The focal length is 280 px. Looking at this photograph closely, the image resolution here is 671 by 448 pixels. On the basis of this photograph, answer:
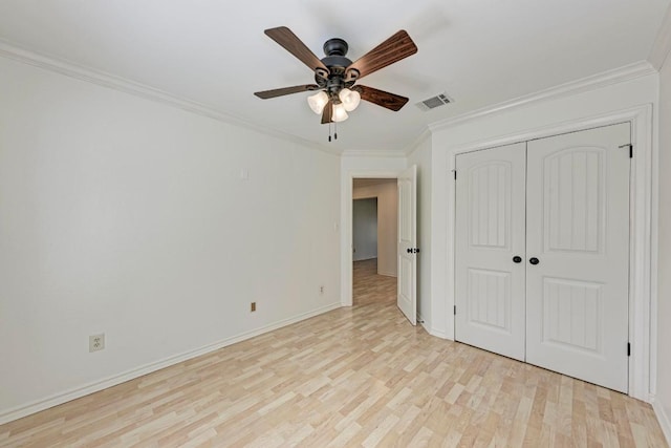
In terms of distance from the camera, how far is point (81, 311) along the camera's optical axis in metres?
2.04

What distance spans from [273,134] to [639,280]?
350cm

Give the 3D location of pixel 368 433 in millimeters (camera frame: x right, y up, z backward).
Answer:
(199, -1264, -1665)

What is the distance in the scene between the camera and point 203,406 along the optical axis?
6.33 feet

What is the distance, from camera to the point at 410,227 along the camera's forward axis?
3.51 metres

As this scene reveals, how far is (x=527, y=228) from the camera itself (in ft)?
8.09

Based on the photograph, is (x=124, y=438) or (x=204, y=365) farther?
(x=204, y=365)

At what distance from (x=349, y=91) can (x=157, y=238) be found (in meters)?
2.03

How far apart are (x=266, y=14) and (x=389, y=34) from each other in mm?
691

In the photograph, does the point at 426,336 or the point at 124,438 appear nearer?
the point at 124,438

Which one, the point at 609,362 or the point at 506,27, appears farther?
the point at 609,362

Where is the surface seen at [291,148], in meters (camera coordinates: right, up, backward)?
(-0.56, 0.96, -3.53)

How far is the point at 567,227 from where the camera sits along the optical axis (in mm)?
2271

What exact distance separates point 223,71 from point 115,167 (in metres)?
1.15

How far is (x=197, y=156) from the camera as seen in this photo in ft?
8.78

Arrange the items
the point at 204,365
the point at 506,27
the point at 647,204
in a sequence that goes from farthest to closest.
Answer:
the point at 204,365 > the point at 647,204 > the point at 506,27

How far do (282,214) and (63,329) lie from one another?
2.13 m

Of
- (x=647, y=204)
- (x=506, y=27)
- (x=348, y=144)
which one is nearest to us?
(x=506, y=27)

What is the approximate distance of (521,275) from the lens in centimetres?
252

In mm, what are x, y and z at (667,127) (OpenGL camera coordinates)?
(2084, 606, -1734)

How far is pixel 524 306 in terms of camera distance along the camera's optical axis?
250 cm

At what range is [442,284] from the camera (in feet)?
10.0

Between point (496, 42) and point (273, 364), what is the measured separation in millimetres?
2956
